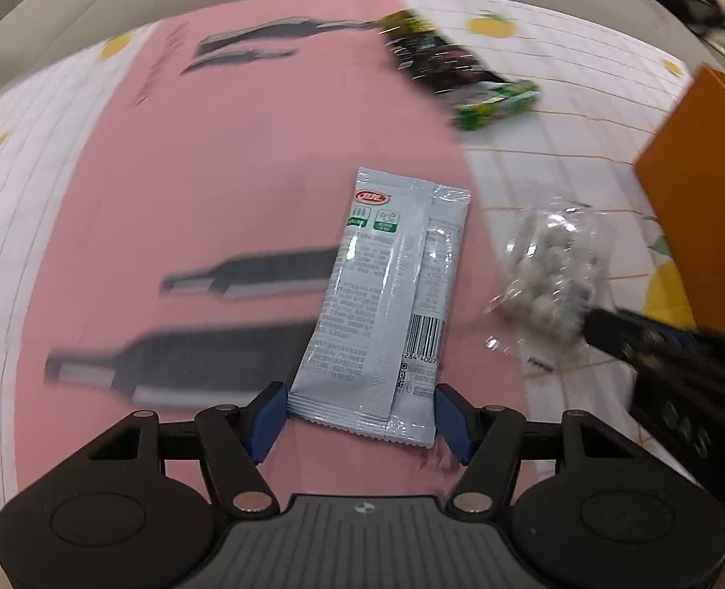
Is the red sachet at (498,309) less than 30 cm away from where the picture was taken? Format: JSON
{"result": null}
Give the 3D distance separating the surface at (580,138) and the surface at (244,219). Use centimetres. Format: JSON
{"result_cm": 24.5}
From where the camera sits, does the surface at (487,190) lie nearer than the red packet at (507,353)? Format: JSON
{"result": null}
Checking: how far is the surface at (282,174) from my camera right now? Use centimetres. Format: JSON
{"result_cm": 20.8}
